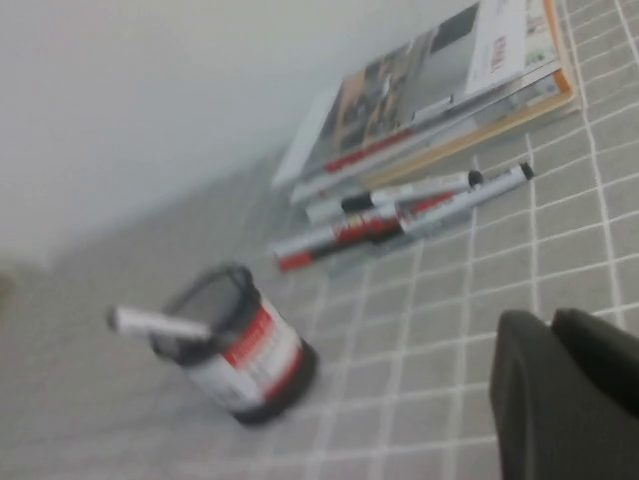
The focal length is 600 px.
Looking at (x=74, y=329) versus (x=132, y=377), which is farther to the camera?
(x=74, y=329)

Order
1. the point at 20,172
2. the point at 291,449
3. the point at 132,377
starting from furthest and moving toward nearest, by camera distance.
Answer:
the point at 20,172, the point at 132,377, the point at 291,449

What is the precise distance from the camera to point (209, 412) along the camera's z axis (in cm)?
44.9

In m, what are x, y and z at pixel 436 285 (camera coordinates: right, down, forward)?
(0.083, 0.026, 0.399)

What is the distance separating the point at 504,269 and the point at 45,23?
0.716m

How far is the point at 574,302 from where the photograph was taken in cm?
32.3

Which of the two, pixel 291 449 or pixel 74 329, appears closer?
pixel 291 449

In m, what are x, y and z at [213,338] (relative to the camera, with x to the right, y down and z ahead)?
(-0.060, 0.056, 0.367)

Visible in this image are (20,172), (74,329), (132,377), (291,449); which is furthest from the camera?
(20,172)

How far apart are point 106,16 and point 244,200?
1.003ft

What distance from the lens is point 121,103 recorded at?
2.851ft

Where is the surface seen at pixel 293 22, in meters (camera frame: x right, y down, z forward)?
(-0.022, -0.274, 0.742)

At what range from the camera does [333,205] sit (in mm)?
549

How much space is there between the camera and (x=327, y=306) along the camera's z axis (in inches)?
18.10

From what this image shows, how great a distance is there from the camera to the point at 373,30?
0.725 m

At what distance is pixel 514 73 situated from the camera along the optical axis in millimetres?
445

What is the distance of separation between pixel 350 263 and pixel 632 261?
8.36 inches

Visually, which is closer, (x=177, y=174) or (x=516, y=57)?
(x=516, y=57)

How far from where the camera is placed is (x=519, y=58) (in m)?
0.457

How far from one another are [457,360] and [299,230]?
0.279m

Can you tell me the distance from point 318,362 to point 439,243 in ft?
0.395

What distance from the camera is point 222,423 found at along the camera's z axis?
16.88 inches

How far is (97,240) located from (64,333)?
0.294m
